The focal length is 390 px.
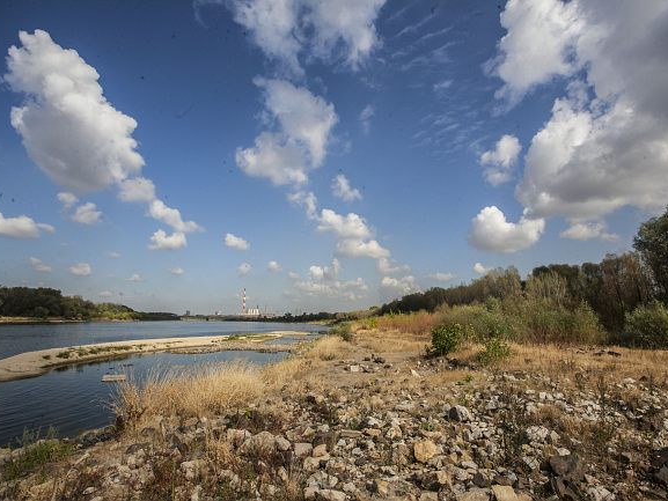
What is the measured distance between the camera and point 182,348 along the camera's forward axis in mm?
40707

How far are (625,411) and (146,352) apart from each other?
128 feet

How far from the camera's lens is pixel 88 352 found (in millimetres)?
32989

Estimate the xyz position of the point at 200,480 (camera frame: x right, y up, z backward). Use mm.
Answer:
(-2124, -3693, -6248)

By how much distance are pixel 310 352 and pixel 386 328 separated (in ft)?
95.3

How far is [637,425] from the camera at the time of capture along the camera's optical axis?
7.06 metres

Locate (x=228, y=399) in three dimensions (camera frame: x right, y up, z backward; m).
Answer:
(-3.10, -4.43, -11.52)

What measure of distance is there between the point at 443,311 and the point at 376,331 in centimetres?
1117

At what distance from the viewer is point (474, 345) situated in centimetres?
1918

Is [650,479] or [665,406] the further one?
[665,406]

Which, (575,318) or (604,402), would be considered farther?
(575,318)

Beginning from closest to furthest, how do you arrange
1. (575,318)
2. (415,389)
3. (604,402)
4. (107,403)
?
(604,402) → (415,389) → (107,403) → (575,318)

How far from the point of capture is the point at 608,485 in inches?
207

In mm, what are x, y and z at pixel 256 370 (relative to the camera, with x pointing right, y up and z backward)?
(-3287, -5144, -16574)

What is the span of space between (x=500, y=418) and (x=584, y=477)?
95.3 inches

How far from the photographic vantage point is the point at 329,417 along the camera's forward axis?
361 inches

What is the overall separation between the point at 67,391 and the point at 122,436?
1338cm

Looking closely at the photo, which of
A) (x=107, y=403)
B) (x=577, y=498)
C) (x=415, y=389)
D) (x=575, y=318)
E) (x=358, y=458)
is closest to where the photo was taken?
(x=577, y=498)

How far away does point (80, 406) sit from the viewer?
16566 millimetres

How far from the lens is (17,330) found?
63.9 m

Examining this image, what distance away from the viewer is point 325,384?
13.9 meters

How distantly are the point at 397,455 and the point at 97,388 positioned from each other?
1961 centimetres
